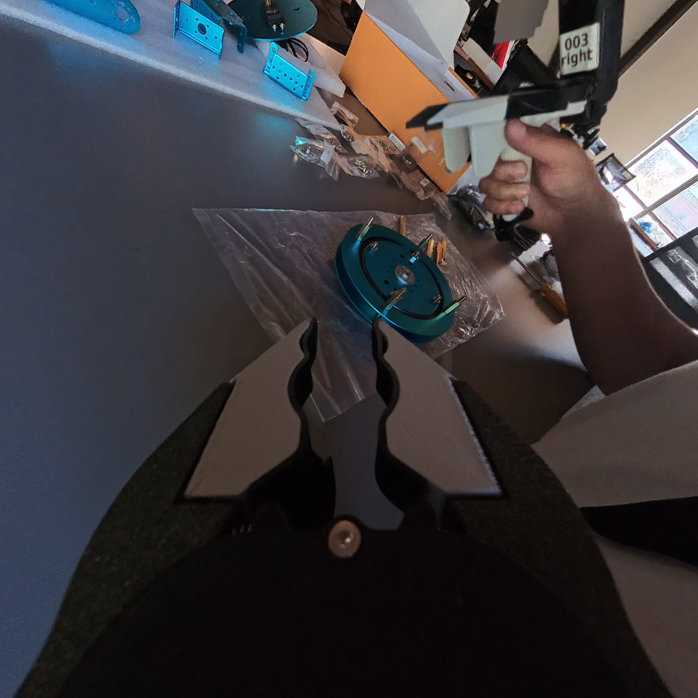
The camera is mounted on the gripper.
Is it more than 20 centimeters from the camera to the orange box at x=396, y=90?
Yes

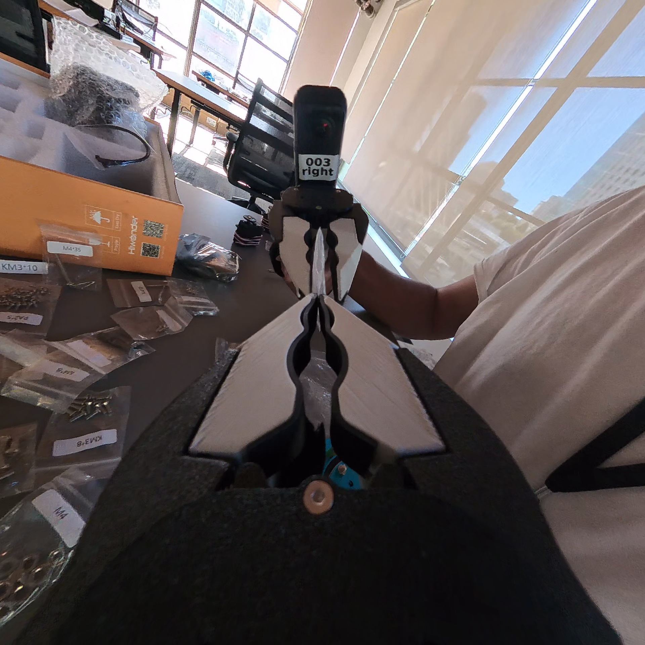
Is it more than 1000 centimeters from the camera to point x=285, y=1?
No

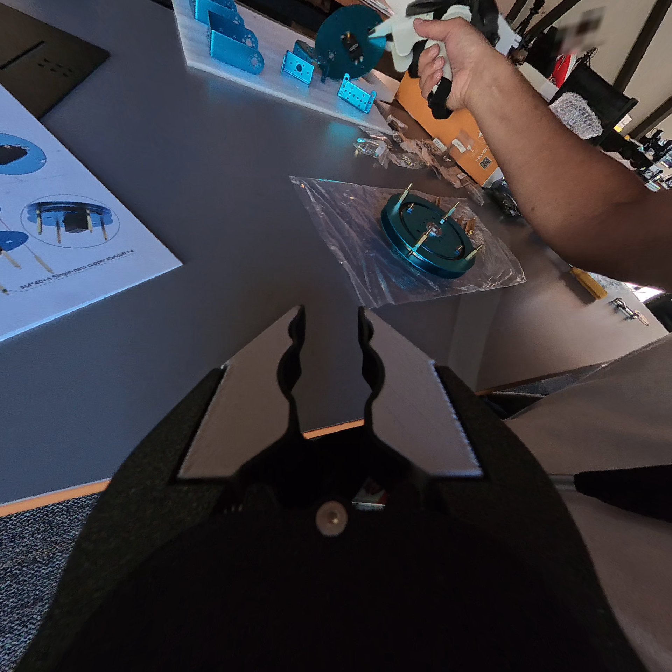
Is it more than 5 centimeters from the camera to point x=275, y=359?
Yes

